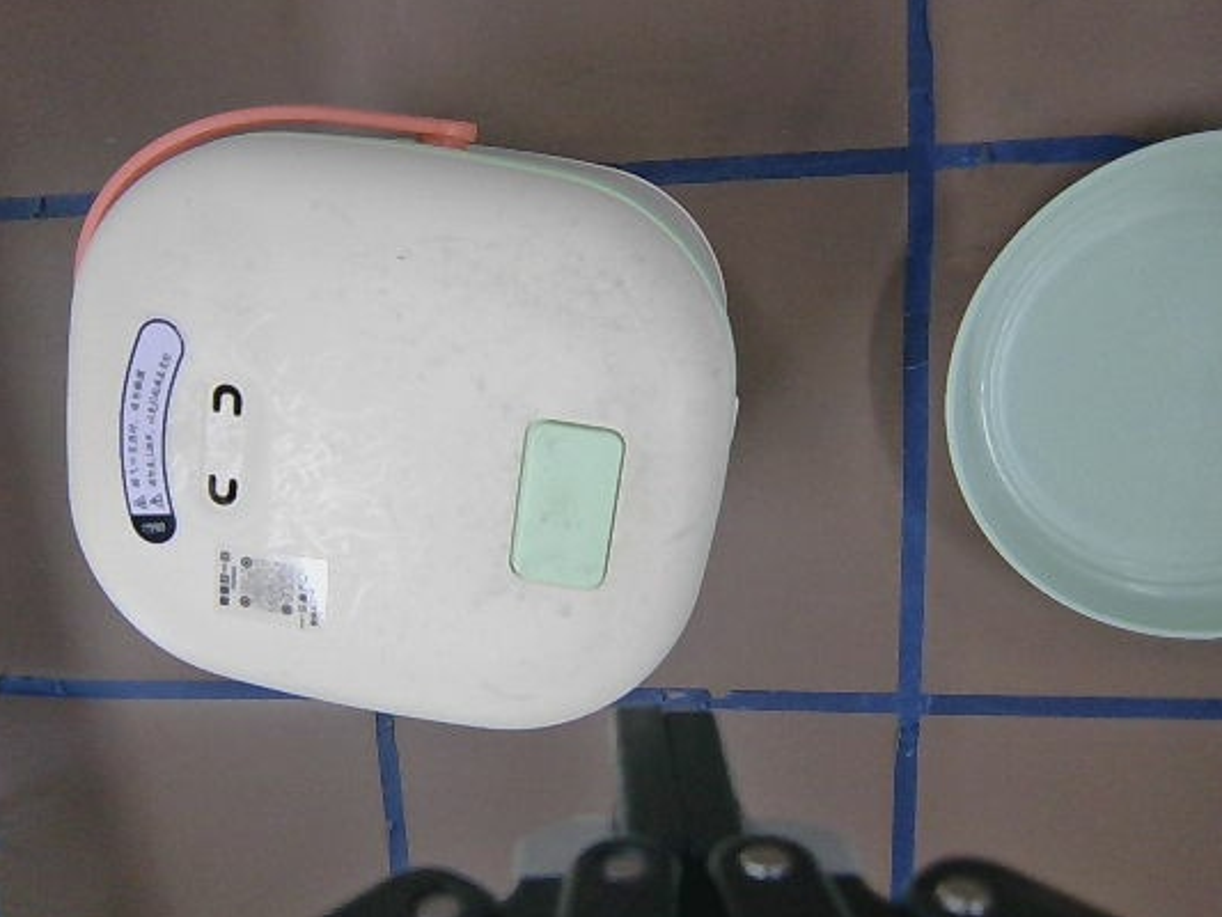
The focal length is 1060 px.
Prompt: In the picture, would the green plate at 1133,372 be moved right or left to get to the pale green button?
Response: left

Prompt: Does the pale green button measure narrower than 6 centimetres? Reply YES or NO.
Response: YES

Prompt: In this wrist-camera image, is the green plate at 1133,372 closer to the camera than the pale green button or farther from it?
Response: farther

